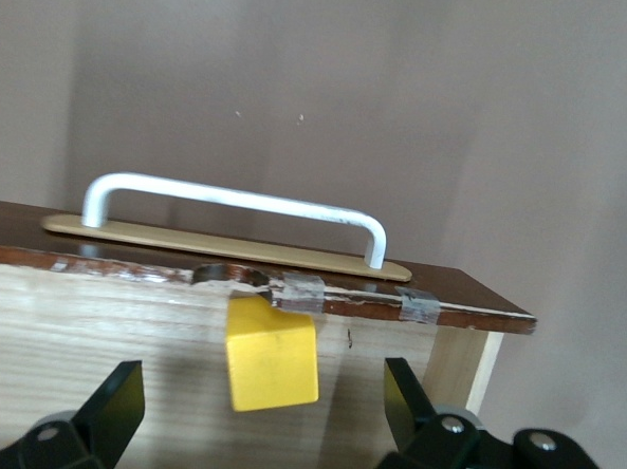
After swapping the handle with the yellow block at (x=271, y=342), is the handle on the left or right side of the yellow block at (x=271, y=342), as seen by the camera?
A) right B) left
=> A
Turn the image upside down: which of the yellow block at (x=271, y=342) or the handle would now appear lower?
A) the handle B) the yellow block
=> A
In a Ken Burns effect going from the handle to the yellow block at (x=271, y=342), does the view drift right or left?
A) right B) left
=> A
